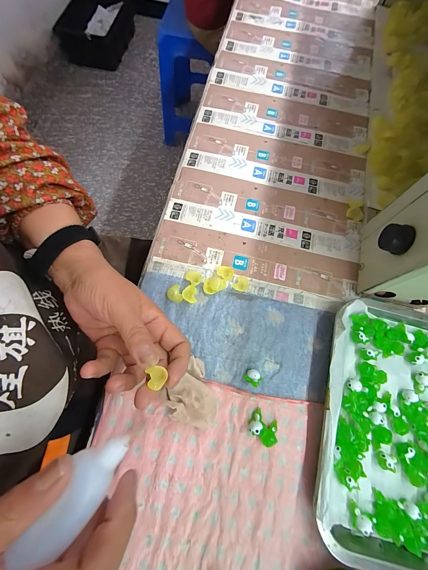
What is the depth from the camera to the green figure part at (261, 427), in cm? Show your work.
Edges: (249, 419), (277, 441)
Real span across the line of sight ≈ 3.9 cm
Span in pixels = √((277 - 249)² + (441 - 419)²) = 36 px
Focal length ≈ 240 px
Depth = focal length × real span / span in pixels = 240 × 3.9 / 36 = 26.0 cm
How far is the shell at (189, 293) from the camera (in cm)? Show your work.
Edges: (189, 285), (189, 303)
Real span across the line of sight ≈ 2.3 cm
Span in pixels = 303 - 285 = 18 px
Depth = focal length × real span / span in pixels = 240 × 2.3 / 18 = 30.7 cm
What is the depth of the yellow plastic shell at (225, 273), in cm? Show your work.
Edges: (216, 273), (233, 273)
Real span across the line of sight ≈ 2.3 cm
Span in pixels = 233 - 216 = 17 px
Depth = focal length × real span / span in pixels = 240 × 2.3 / 17 = 32.5 cm
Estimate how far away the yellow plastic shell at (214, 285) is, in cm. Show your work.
Edges: (202, 285), (226, 285)
Real span across the line of sight ≈ 3.1 cm
Span in pixels = 226 - 202 = 24 px
Depth = focal length × real span / span in pixels = 240 × 3.1 / 24 = 31.0 cm
